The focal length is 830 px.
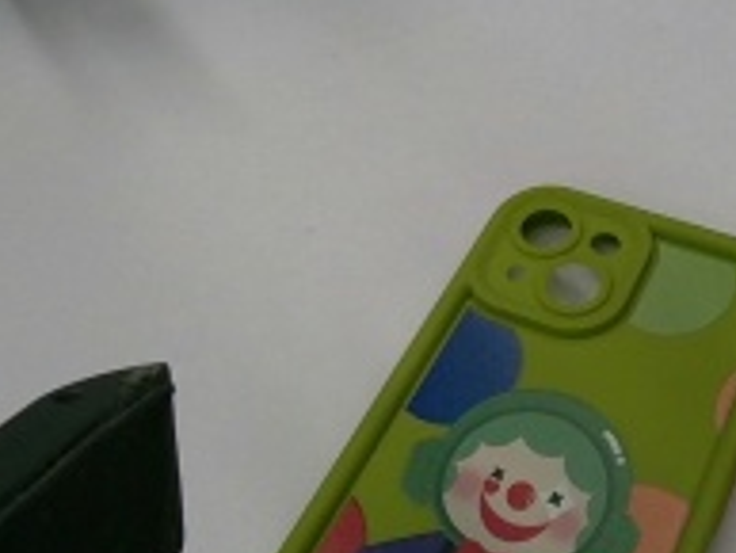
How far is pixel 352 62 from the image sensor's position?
10.74 inches

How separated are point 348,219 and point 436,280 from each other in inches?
1.34

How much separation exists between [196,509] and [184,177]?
0.349 feet

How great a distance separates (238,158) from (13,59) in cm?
11.0

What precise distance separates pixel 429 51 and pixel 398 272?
8.9cm

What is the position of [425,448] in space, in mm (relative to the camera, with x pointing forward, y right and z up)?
(170, 12, -36)

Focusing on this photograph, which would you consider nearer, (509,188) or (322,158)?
(509,188)

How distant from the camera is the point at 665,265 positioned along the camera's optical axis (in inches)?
7.25

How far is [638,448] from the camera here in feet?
0.521

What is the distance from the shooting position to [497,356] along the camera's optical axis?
180 mm

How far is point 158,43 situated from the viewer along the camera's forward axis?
30.2 centimetres

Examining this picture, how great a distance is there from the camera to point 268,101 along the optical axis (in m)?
0.270

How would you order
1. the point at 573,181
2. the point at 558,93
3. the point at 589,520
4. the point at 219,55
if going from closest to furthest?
the point at 589,520 → the point at 573,181 → the point at 558,93 → the point at 219,55

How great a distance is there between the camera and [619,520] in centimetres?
15.1

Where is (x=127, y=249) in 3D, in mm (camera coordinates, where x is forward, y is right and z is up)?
(243, -65, 7)

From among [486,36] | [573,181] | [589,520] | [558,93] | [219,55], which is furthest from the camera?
[219,55]

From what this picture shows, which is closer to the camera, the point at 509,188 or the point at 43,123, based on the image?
the point at 509,188

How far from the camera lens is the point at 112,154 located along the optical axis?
0.270 meters

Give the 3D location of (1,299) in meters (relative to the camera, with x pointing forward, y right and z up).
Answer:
(0.243, -0.098, -0.007)

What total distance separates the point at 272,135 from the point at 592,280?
4.60 inches

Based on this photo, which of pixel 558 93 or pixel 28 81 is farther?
pixel 28 81

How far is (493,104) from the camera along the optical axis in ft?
0.807

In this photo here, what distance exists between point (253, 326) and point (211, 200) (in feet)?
0.161
